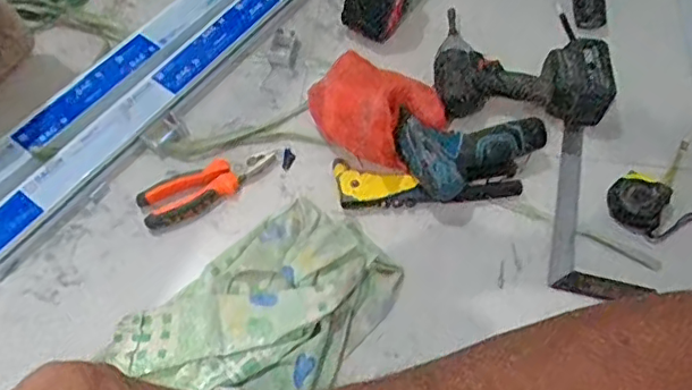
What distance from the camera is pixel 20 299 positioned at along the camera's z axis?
2.680ft

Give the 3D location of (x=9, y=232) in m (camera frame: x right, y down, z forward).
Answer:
(-0.441, 0.050, 0.835)

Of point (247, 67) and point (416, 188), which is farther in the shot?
point (247, 67)

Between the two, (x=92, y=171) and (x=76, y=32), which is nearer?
(x=92, y=171)

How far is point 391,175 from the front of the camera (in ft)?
2.838

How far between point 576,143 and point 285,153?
40.9 cm

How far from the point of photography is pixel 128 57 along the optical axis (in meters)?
0.954

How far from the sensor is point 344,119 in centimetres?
85.9

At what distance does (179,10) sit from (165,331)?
506 mm

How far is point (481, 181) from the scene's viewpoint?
2.833 ft

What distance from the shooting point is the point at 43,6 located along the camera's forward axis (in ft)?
3.412

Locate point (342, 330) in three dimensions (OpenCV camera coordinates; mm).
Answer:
(-5, 166, 778)

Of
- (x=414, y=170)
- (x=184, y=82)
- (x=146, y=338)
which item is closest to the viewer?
(x=146, y=338)

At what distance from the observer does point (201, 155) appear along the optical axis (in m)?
0.940

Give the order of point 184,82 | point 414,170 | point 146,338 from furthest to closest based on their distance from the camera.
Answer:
point 184,82
point 414,170
point 146,338

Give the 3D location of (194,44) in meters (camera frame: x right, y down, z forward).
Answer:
(-0.229, -0.227, 0.962)

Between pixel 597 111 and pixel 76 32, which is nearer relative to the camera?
pixel 597 111

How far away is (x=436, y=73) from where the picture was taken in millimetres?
952

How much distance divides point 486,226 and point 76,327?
0.544 meters

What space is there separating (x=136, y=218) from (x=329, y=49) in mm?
395

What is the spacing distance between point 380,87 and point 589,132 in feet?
0.974

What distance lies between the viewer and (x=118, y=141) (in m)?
0.900

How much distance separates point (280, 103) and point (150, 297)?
1.123 ft
